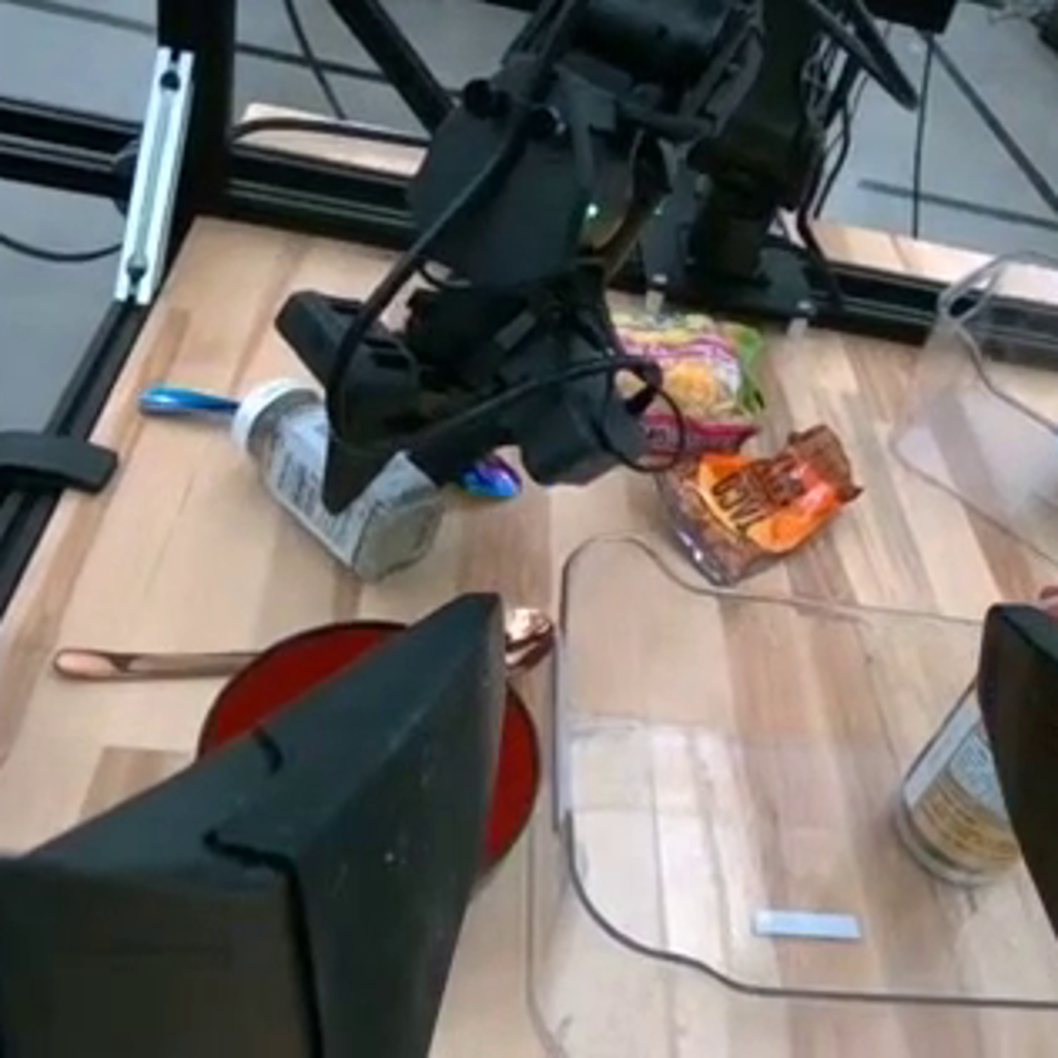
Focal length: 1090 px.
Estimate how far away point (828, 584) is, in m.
0.600
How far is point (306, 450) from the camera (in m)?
0.505
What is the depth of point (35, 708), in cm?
42.0
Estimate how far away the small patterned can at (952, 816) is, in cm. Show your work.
Actual size ≈ 6.7 cm
Edges: (930, 740), (972, 885)
Apparent size = √((972 − 930)² + (885 − 740)²) = 151 px
Distance = focal length × actual size / apparent size = 1090 × 6.7 / 151 = 48.4 cm
